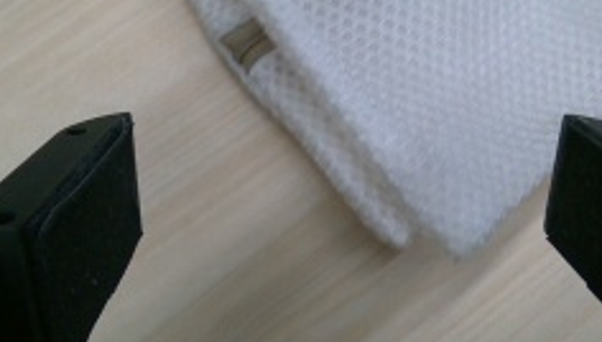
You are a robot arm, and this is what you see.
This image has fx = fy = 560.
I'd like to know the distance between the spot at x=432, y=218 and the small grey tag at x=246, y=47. About 8.1 cm.
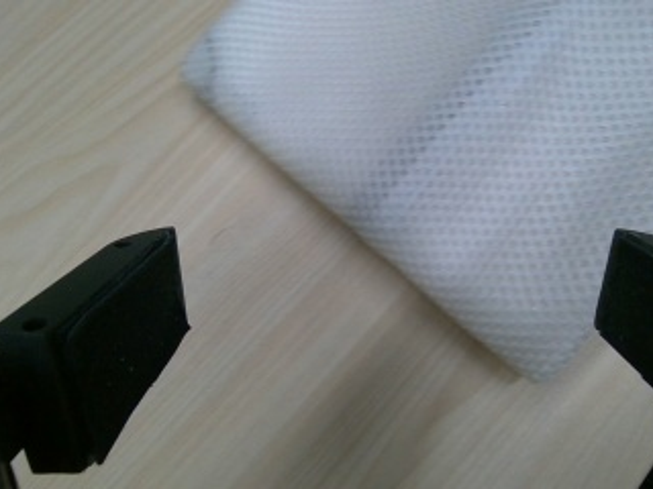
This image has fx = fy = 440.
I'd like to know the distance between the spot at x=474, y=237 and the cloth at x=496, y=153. About 3.8 cm.
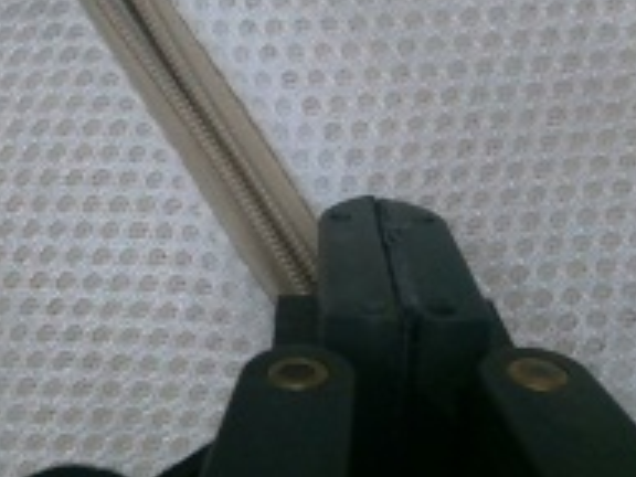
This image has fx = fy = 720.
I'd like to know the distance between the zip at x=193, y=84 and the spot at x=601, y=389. About 8.1 cm.
